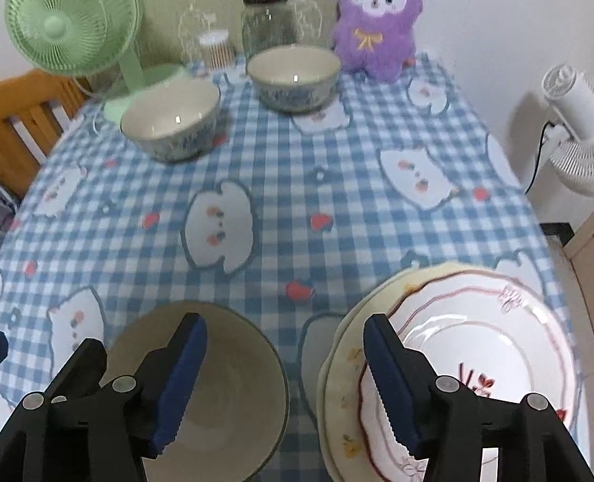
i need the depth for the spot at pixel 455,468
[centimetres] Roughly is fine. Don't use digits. Five centimetres.
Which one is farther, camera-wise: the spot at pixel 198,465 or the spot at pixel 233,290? The spot at pixel 233,290.
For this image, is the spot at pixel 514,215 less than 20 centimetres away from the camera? No.
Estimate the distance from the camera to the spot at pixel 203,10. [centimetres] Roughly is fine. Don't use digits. Forty-six centimetres.
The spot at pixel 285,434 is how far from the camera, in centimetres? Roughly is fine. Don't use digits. Twenty-two centimetres.
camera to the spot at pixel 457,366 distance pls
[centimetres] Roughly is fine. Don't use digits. Twenty-one centimetres.
